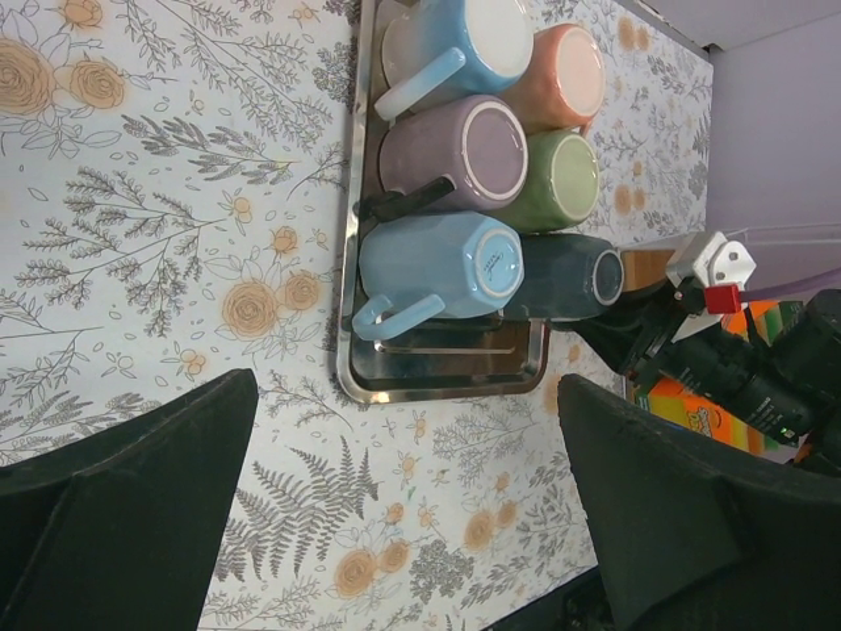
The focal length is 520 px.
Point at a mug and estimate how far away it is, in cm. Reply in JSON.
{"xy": [454, 49], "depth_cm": 35.4}
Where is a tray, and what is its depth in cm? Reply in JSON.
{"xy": [489, 355], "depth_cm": 51.0}
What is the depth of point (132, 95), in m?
0.306
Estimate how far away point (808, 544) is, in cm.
5.6
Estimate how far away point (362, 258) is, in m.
0.405
